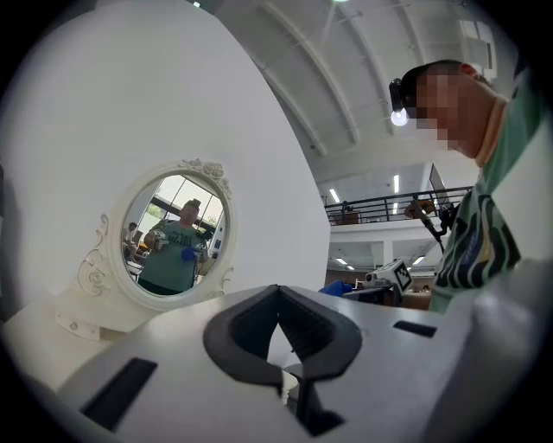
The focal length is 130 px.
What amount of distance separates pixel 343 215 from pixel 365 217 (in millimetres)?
685

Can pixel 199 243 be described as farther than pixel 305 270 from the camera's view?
No

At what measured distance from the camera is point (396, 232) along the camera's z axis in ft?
8.921

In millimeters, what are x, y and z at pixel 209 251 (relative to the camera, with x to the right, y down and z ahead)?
(-334, 150, 601)

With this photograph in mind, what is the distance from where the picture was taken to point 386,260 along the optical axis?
2.605 meters

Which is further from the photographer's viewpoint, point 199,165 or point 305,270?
point 305,270

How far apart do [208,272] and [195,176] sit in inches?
18.88

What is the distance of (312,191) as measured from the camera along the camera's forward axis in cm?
154.8

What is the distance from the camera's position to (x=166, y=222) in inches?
18.47

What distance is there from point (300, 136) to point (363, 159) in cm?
262.1

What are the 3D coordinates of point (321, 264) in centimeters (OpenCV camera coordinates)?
(58.0, 55.2, 158.0)

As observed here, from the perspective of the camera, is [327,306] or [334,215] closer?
[327,306]

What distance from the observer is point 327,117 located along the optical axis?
12.088 feet

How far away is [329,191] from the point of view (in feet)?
17.803

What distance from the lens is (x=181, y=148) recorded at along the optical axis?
48.7 centimetres

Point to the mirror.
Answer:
(172, 228)

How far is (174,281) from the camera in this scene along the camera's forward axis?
449 millimetres

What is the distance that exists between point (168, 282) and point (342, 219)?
4271 millimetres
